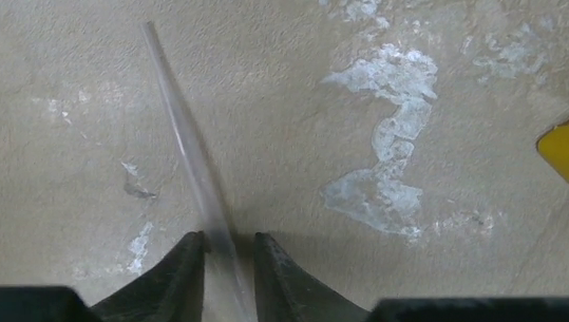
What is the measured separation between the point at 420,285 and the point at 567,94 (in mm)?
73

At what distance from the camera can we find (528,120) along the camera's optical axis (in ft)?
0.476

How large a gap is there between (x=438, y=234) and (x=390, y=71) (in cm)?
5.5

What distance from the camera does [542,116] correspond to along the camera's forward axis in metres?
0.145

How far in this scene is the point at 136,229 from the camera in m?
0.154

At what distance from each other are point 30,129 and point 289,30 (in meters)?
0.093

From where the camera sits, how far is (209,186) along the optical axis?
0.151 metres

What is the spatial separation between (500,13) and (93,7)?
0.124m

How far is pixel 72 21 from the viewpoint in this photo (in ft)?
0.453

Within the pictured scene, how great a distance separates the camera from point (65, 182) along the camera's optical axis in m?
0.151

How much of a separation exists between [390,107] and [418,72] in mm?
13

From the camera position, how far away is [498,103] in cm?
14.4

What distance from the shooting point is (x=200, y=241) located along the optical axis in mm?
127

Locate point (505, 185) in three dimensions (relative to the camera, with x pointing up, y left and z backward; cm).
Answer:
(-0.7, -6.7, -15.0)

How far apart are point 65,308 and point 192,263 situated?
0.075 meters

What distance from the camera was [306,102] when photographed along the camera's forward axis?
0.144m

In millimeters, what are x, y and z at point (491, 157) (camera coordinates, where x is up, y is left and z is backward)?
(1, -63, -148)

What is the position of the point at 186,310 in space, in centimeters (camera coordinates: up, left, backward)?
(-3.1, 2.0, -9.5)
